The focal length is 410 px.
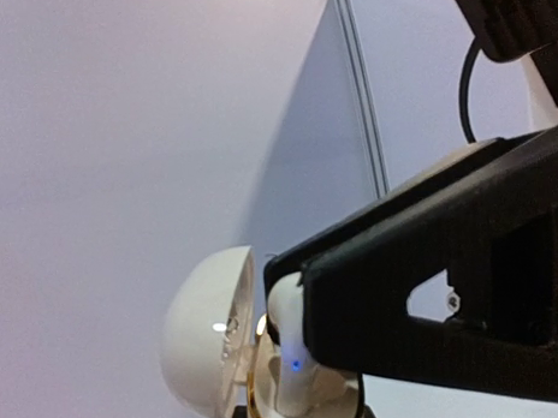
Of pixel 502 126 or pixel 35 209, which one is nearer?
pixel 35 209

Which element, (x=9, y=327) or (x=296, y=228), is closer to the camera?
(x=9, y=327)

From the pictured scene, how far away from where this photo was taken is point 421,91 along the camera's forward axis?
842mm

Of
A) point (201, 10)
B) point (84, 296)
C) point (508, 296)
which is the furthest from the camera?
point (201, 10)

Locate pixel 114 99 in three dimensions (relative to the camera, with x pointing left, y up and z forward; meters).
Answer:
(0.239, 0.159, 0.549)

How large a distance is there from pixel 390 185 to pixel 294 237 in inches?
12.53

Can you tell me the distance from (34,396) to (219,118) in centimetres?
51.4

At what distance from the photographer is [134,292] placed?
21.69 inches

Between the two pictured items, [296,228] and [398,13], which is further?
[398,13]

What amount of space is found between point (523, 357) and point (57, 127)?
1.860 ft

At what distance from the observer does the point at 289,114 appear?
0.786 metres

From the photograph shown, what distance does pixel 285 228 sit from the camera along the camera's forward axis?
75.5cm

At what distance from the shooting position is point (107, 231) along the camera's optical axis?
532mm

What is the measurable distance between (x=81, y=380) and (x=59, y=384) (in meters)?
0.032

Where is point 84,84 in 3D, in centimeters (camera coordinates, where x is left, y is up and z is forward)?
(27.5, 17.5, 51.8)

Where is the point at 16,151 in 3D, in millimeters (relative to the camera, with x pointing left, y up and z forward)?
(339, 73, 452)

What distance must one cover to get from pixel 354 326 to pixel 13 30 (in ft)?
1.957

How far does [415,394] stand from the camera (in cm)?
69.1

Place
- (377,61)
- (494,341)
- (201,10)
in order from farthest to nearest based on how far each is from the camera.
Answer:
1. (377,61)
2. (201,10)
3. (494,341)

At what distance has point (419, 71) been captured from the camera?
83.6 centimetres

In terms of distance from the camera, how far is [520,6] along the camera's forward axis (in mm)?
87

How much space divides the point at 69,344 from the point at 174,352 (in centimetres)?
50.4

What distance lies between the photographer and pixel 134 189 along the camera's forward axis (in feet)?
1.853
